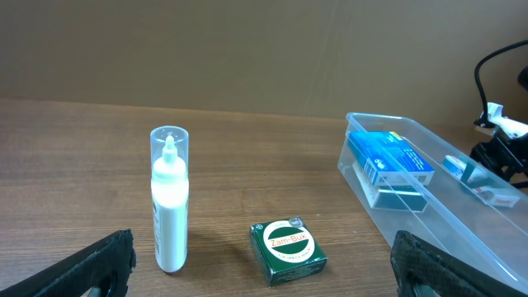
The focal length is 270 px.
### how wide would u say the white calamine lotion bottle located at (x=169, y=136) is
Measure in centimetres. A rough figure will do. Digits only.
3

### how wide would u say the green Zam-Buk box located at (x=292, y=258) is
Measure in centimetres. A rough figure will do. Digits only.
6

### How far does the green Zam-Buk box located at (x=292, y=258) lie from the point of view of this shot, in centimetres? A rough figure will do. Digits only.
27

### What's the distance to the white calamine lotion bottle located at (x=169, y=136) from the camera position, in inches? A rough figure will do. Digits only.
8

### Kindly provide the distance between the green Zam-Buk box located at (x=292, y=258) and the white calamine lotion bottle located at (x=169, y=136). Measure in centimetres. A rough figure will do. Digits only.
17

